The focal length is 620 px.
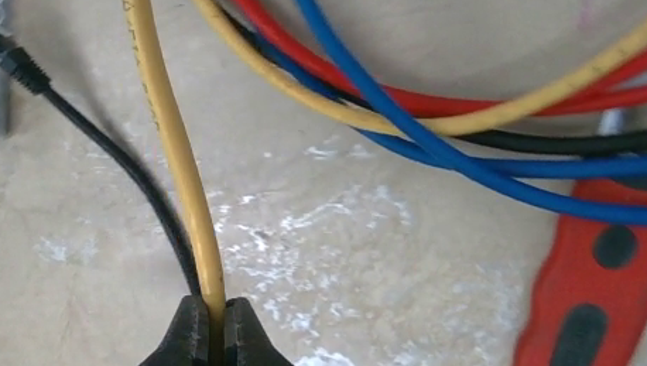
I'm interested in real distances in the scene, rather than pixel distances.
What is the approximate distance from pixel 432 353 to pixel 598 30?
12.9 cm

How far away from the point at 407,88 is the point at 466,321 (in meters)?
0.092

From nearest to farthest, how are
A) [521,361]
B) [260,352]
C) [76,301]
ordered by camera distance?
[260,352]
[521,361]
[76,301]

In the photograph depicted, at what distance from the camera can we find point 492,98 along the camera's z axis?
0.236 m

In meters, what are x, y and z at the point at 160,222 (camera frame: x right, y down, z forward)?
(-0.079, 0.019, 0.286)

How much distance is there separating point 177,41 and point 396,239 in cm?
12.9

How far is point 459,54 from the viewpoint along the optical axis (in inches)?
9.37

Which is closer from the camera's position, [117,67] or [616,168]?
[616,168]

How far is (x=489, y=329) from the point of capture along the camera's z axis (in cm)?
24.3

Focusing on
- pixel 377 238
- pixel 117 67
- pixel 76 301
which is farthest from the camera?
pixel 76 301

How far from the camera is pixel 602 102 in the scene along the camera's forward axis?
0.209 metres

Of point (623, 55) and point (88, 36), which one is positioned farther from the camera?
point (88, 36)

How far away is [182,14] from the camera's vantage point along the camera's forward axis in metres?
0.272

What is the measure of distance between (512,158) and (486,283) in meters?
0.054

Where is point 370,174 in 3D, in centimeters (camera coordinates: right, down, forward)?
(1.8, -0.3, 25.2)

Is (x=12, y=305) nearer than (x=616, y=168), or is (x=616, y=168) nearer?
(x=616, y=168)

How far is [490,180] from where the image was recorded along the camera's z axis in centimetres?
20.6

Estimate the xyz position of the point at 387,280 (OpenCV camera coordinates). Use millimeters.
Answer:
(25, 40, 254)

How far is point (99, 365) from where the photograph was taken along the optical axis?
0.307m

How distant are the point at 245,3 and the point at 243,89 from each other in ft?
0.145

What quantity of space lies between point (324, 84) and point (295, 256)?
0.077 meters

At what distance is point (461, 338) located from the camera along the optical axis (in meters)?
0.246

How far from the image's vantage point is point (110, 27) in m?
0.285
